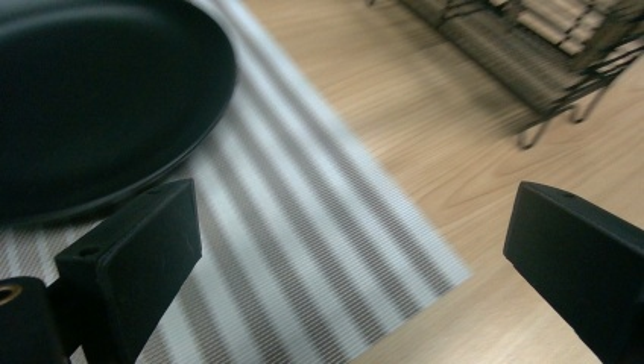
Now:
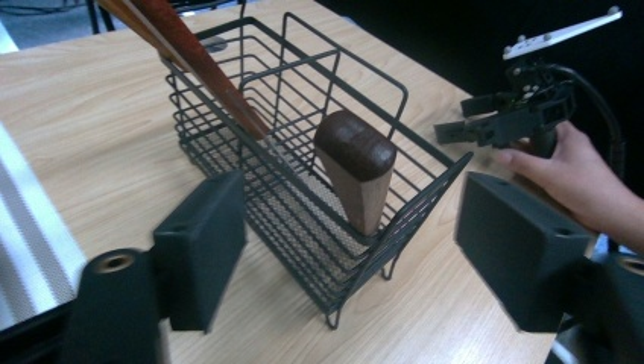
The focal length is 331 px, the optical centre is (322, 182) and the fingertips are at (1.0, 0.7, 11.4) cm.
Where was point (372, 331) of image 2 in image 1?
[565, 160]
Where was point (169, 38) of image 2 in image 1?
out of view
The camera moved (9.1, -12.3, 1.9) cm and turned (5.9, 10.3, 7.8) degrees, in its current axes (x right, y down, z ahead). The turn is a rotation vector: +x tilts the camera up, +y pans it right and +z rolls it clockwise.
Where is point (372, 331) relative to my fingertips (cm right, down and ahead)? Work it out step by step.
Match in image 1: (565, 160)
Lens distortion: small
Without the rotation = (565, 160) rotated by (-5.9, -10.3, -7.8) degrees = (480, 169)
Disparity in y = 169 - 331 = -162 px
Pixels from centre = 169 - 182 = -13 px
Depth = (focal length · move down - pixels from centre · move ahead) / disparity = (331 · (-12.3) - (-13) · 1.9) / (-162) = (-4071.3 - (-24.7)) / (-162) = -4046.6 / (-162) = 25.0 cm
Right of the camera ≈ 3.9 cm
Down from the camera ≈ 11.4 cm
Offset = (right, down, depth) - fingertips = (3.9, 11.4, 25.0) - (1.0, 0.7, 11.4) = (2.9, 10.7, 13.6) cm
Is that point where the fingertips would close? no
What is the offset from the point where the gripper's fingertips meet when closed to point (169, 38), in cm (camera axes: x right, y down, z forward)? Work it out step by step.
Match in image 1: out of view, so can't triangulate
Depth ≈ 12.1 cm
Right of the camera = (x - centre x) · depth / focal length = (169 - 322) · 12.1 / 331 = -5.6 cm
Down from the camera = (y - centre y) · depth / focal length = (38 - 182) · 12.1 / 331 = -5.3 cm
Offset = (right, down, depth) - fingertips = (-5.6, -5.3, 12.1) - (1.0, 0.7, 11.4) = (-6.6, -6.0, 0.7) cm
Is that point where the fingertips would close? no
